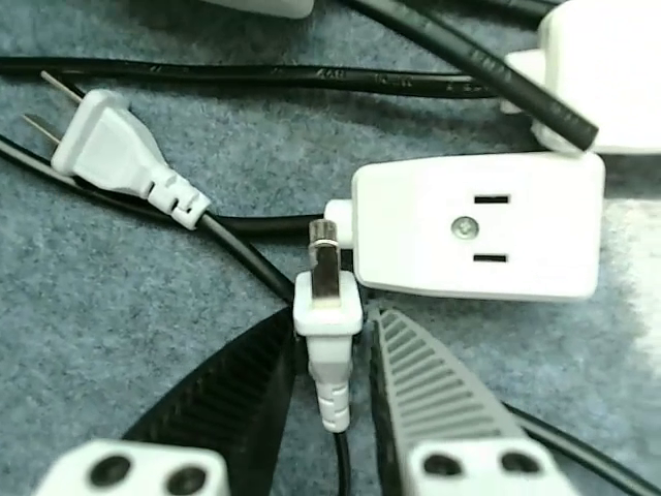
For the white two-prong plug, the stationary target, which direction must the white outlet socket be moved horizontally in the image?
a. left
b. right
a
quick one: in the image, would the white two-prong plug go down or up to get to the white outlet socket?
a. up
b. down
a
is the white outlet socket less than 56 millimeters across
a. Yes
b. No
a
